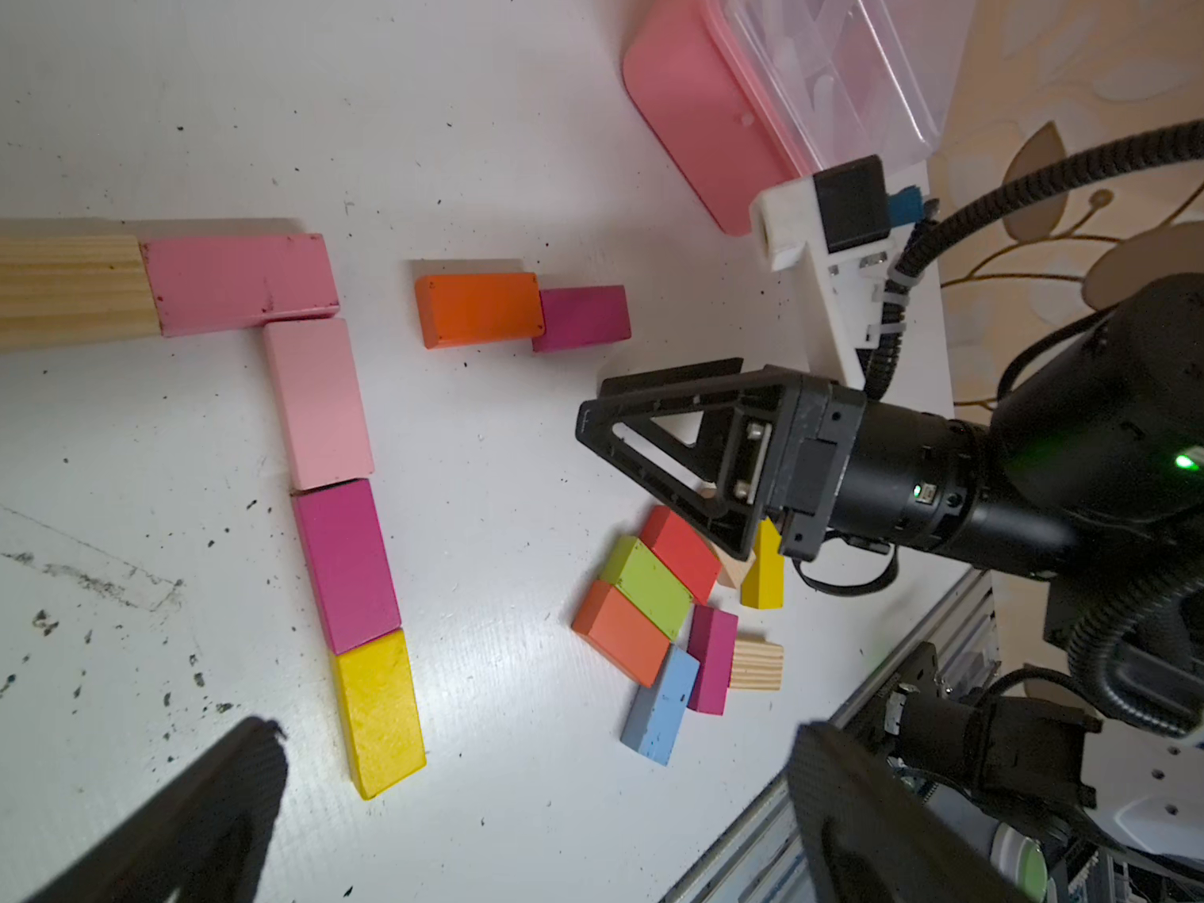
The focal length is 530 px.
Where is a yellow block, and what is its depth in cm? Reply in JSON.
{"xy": [376, 693], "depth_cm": 21.8}
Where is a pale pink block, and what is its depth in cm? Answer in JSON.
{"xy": [312, 365], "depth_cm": 20.6}
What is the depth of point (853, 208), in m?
0.21
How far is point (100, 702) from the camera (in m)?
0.18
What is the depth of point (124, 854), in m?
0.06
